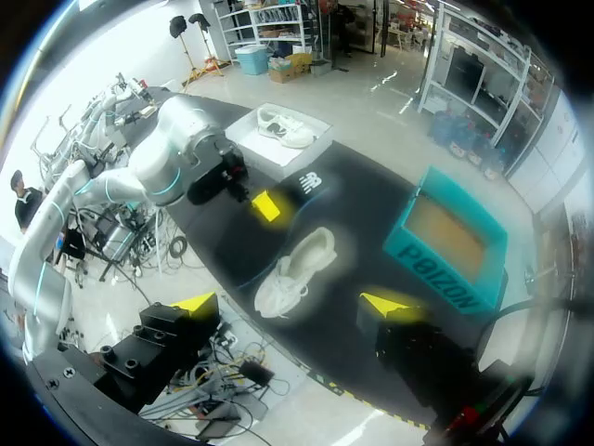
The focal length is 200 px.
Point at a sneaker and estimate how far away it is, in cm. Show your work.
Location: (297, 270)
Edge pixels: (261, 316), (330, 230)
Size in pixels = √((330 - 261)² + (316 - 230)²) = 110 px
Physical size ≈ 28.2 cm
Distance from the camera = focal length · physical size / size in pixels = 200 · 28.2 / 110 = 51.3 cm
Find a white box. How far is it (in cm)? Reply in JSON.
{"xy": [289, 164], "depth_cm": 61.4}
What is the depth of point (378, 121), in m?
1.951
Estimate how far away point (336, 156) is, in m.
0.725
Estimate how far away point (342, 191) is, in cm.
65.4
